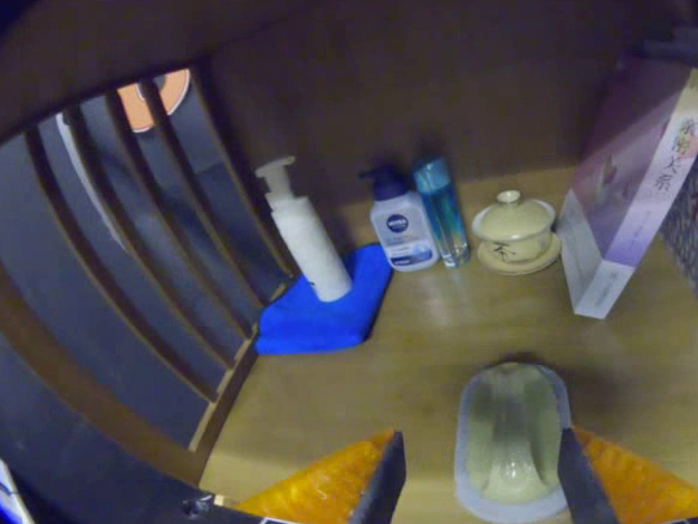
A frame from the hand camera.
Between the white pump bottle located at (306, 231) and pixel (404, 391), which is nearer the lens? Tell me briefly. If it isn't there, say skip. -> Pixel (404, 391) sits closer.
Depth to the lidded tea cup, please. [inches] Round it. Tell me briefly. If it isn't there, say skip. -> That's 13 inches.
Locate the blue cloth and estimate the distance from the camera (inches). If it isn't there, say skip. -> (318, 315), 16 inches
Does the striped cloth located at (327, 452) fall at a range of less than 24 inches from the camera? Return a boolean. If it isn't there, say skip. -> skip
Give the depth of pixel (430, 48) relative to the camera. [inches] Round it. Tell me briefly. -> Somewhere near 12 inches.
